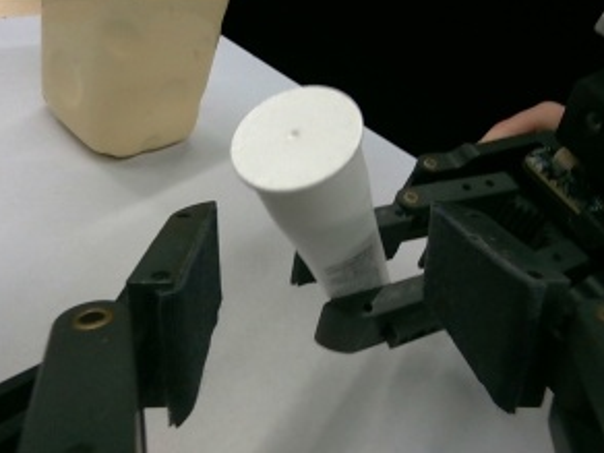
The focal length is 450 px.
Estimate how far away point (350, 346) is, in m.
0.138
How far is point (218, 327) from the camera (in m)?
0.227
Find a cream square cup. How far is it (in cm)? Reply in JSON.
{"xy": [133, 9], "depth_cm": 22.3}
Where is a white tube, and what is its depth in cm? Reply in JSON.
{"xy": [338, 230], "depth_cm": 11.5}
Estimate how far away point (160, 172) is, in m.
0.299
